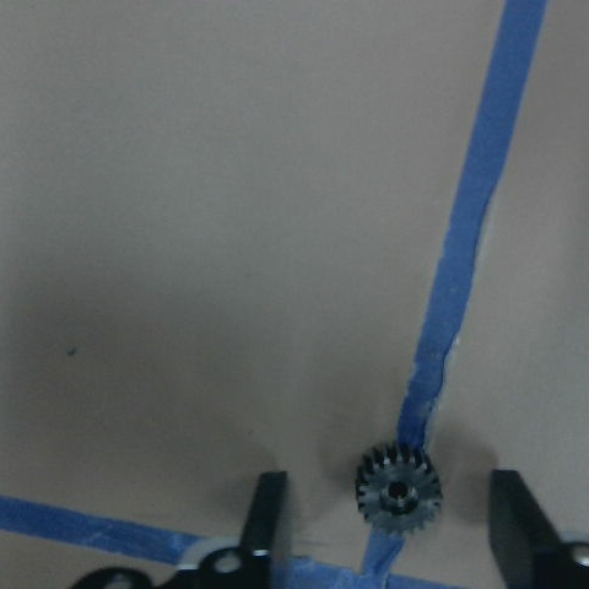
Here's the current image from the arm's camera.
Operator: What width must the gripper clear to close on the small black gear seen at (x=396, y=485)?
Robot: About 22 mm.
